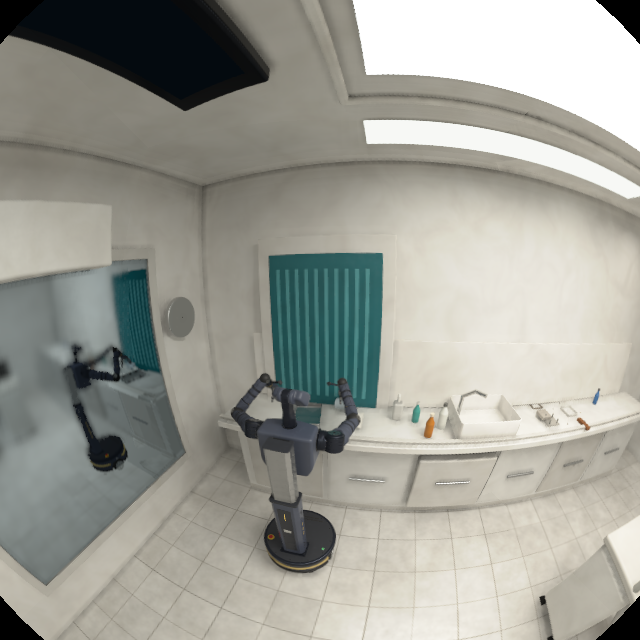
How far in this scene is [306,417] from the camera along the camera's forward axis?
1.938 m

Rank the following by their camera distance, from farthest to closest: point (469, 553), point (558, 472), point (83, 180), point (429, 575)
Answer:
point (558, 472), point (469, 553), point (429, 575), point (83, 180)

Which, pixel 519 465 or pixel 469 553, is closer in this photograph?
pixel 469 553

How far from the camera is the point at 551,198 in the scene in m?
1.375

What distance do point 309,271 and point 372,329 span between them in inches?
25.71

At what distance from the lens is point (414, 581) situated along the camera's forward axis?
1.050 meters

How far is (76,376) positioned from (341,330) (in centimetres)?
190.7

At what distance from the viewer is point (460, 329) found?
1.845m

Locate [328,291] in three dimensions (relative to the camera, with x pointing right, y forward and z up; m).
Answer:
(0.064, 1.923, 0.216)

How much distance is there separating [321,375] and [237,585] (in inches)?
74.61

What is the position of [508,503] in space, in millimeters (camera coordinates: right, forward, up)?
(1828, 1521, -1779)

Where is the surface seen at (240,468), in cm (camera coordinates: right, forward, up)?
(-87.3, 237.7, -163.1)

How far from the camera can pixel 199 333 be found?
89.88 inches

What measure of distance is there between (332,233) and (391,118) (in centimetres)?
101.2

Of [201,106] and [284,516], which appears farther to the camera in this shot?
[284,516]

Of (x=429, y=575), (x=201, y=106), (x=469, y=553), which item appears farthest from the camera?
(x=469, y=553)

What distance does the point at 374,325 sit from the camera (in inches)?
74.66

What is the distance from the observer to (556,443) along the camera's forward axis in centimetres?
131.0

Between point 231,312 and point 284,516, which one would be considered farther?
point 231,312

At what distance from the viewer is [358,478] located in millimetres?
1760

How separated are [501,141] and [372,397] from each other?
83.89 inches

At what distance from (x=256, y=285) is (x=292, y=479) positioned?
160.4 cm

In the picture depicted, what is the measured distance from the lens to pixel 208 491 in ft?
6.503
